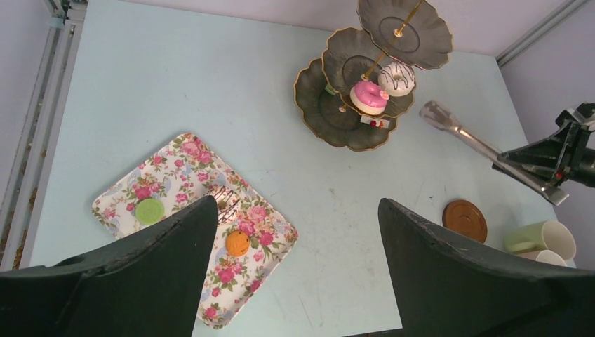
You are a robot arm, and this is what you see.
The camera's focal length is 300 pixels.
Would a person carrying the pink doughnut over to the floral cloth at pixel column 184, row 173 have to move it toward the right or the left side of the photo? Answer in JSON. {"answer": "left"}
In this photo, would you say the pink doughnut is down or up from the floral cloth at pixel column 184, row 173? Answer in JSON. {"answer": "up"}
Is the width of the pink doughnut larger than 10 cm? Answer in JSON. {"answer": false}
